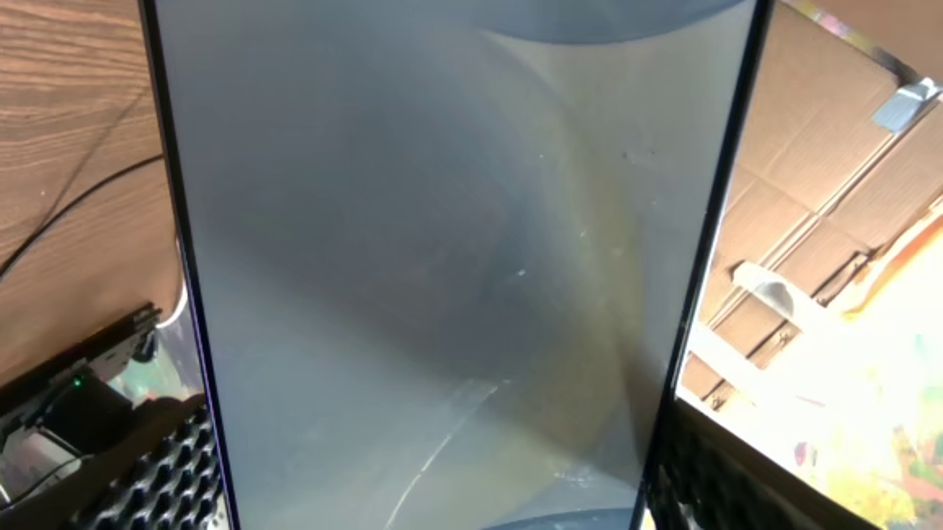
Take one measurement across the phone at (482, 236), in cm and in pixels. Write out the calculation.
Physical size: about 7.3 cm
Edges: (180, 236), (713, 236)
Size in pixels = 713 - 180 = 533 px
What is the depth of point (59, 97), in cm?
34.9
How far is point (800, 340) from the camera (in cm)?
89.3
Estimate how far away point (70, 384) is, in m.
0.522
